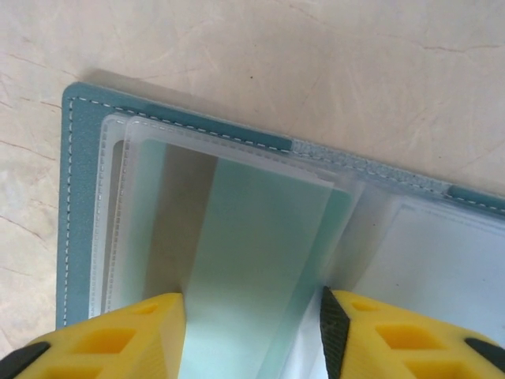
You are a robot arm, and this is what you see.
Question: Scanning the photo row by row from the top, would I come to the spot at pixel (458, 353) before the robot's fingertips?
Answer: No.

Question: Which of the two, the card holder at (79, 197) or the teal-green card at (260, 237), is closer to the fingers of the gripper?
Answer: The teal-green card.

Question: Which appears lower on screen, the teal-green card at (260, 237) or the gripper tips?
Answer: The gripper tips.

